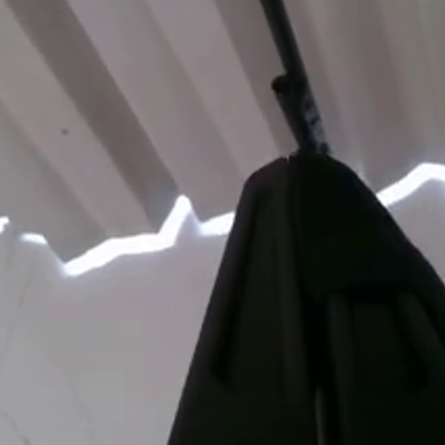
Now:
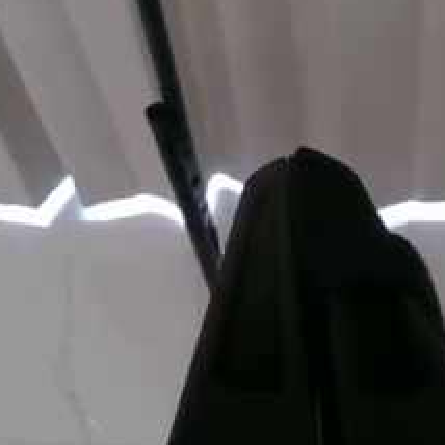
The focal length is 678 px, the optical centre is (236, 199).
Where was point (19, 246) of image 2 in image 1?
[146, 272]
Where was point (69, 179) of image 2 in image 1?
[184, 198]
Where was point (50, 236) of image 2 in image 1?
[175, 255]
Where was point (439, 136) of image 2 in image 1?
out of view
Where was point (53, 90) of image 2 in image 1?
[157, 112]
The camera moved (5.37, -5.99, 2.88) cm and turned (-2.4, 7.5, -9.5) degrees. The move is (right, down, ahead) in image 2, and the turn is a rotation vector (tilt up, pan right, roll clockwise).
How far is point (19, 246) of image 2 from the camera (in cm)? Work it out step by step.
In image 1: (146, 272)
Lens distortion: small
With the camera's turn undone = (146, 272) rotated by (2.4, -7.5, 9.5) degrees = (46, 221)
Disparity in x = 46 - 19 = 27 px
Pixels from centre = 46 - 236 = -190 px
Depth = (focal length * move right - pixels from centre * move ahead) / disparity = (678 * 5.37 - (-190) * 2.88) / 27 = (3640.86 - (-547.2)) / 27 = 4188.06 / 27 = 155.1 cm
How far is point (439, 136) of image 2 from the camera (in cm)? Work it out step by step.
In image 1: out of view, so can't triangulate
Depth by eye ≈ 127.1 cm
